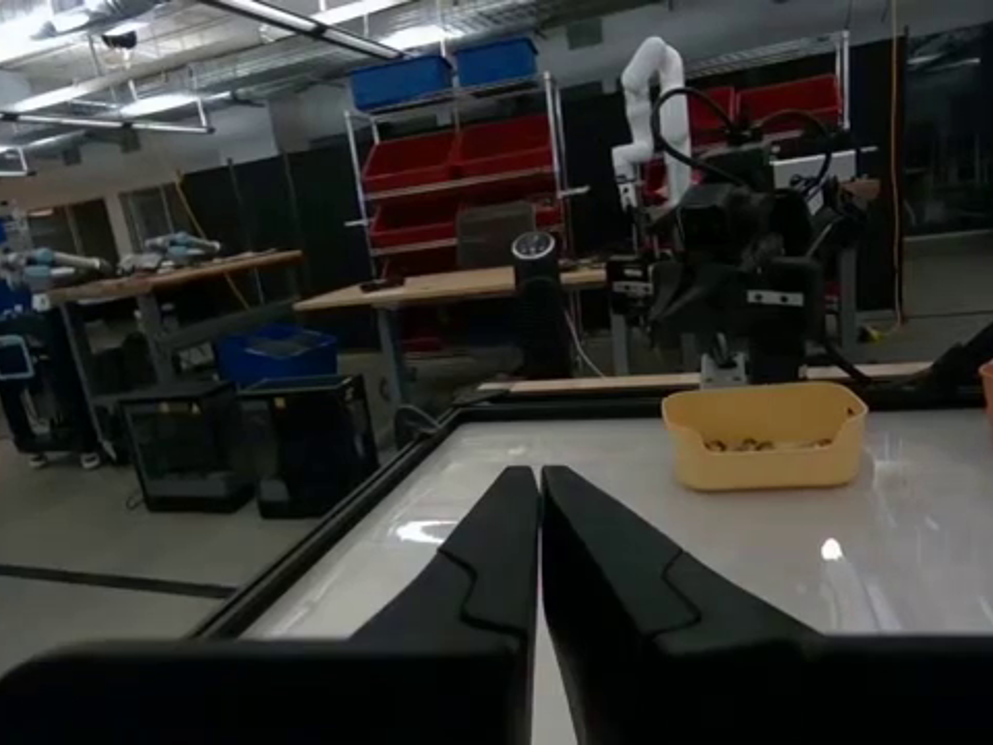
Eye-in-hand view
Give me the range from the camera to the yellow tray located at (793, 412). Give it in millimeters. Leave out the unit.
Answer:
591
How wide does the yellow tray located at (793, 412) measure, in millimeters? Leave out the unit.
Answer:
144
